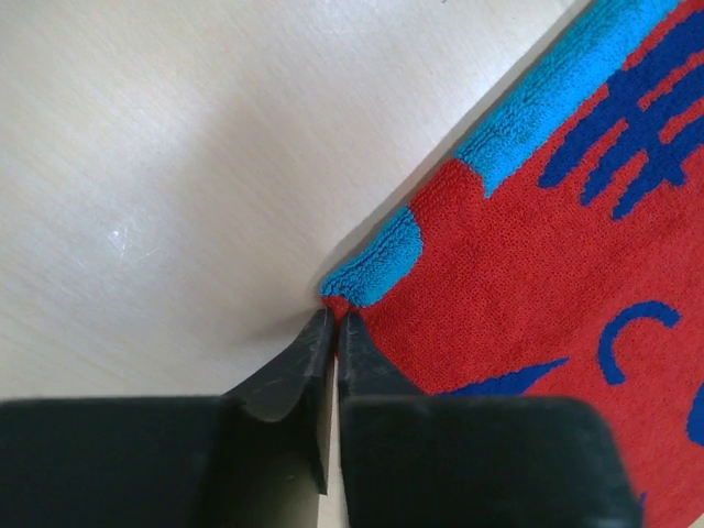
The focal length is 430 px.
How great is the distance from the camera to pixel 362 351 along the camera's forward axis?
102 mm

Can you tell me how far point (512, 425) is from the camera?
0.105 feet

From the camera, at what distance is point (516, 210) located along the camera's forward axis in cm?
14.9

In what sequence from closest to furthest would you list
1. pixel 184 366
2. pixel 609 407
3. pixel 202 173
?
pixel 202 173 < pixel 184 366 < pixel 609 407

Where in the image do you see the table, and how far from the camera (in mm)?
[166,165], 124 mm

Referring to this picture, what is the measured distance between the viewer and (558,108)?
0.137m

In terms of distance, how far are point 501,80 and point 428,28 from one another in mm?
29

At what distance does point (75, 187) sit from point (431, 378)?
0.135 metres

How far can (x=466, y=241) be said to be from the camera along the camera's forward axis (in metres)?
0.149

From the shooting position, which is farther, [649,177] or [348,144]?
[649,177]

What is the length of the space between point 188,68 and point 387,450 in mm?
120

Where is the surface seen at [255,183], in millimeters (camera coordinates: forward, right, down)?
(131, -30, -27)

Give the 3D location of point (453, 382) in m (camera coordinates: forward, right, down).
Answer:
(0.168, 0.039, 0.044)

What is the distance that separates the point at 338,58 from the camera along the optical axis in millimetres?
124

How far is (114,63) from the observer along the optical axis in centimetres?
11.3

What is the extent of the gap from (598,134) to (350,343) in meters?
0.113

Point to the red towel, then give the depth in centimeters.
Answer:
(528, 274), 15.9 centimeters

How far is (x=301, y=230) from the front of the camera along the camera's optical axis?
139mm

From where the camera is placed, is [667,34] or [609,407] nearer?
[667,34]
